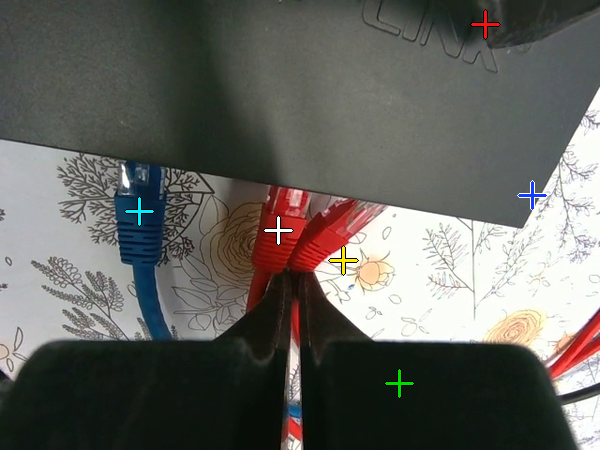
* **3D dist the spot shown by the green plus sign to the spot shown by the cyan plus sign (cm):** 9.8
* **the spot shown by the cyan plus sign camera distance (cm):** 11.0
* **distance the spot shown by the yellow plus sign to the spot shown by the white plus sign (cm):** 4.7
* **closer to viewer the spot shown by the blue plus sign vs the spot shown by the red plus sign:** spot shown by the red plus sign
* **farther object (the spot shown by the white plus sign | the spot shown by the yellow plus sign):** spot shown by the yellow plus sign
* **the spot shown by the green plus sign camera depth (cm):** 3.2
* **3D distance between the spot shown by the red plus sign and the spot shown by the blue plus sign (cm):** 6.9
